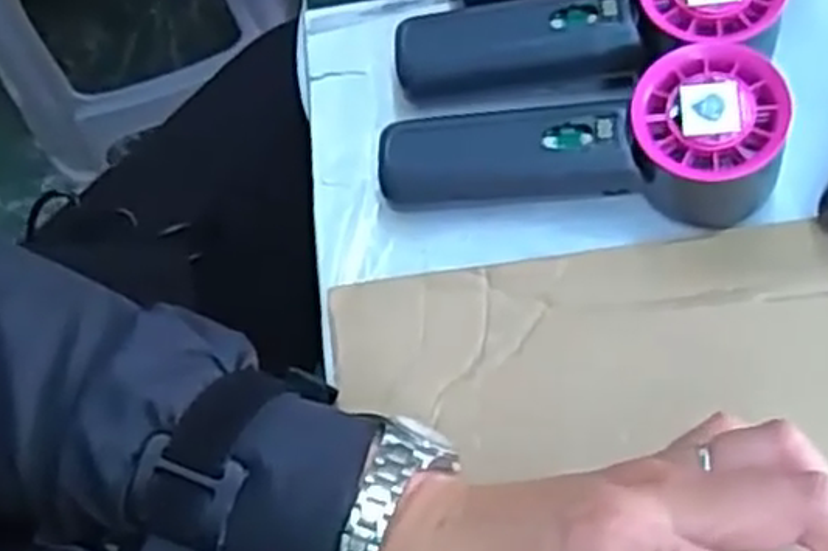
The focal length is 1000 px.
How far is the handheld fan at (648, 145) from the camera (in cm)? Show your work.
Edges: (381, 135), (789, 135)
Real size ~ 15.9 cm
Size in pixels = 789 - 381 = 408 px
Depth = focal length * real size / size in pixels = 1000 * 15.9 / 408 = 39.0 cm
